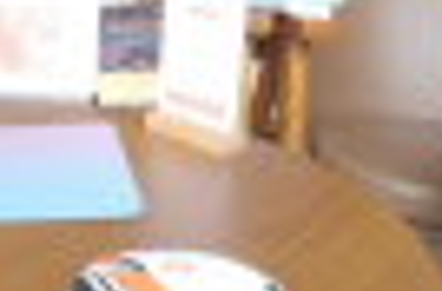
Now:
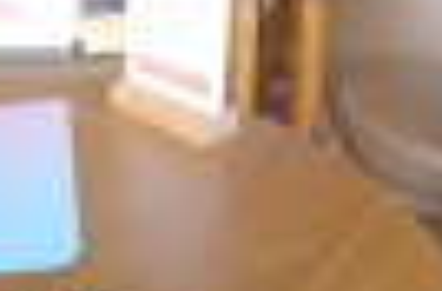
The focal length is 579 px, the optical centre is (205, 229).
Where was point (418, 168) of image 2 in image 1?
[387, 192]
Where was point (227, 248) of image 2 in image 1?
[244, 210]
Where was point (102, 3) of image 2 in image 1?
[115, 62]
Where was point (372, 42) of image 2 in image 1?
[348, 101]
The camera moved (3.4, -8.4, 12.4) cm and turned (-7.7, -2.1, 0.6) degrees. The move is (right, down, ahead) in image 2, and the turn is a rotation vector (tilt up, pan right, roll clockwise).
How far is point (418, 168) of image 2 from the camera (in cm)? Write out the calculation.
In image 1: (387, 192)
Lens distortion: too large to triangulate
Depth ~ 66.1 cm
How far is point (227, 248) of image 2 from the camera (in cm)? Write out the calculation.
In image 1: (244, 210)
Lens distortion: small
Corrected for the turn = (244, 210) rotated by (7.7, 2.1, -0.6) degrees = (265, 131)
Parallax in y = 131 - 248 = -117 px
Pixels from centre = 131 - 229 = -98 px
Depth = (focal length * move down - pixels from centre * move ahead) / parallax = (579 * (-8.4) - (-98) * 12.4) / (-117) = (-4863.6 - (-1215.2)) / (-117) = -3648.4 / (-117) = 31.2 cm
